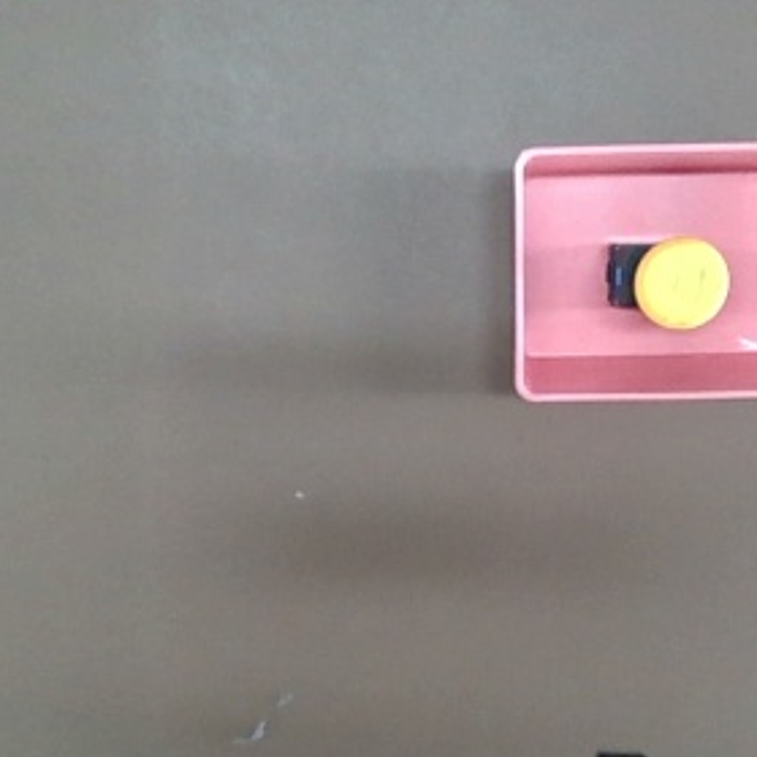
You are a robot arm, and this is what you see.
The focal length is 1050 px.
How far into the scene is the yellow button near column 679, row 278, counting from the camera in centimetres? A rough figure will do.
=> 44
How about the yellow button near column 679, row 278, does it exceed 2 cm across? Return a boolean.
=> true
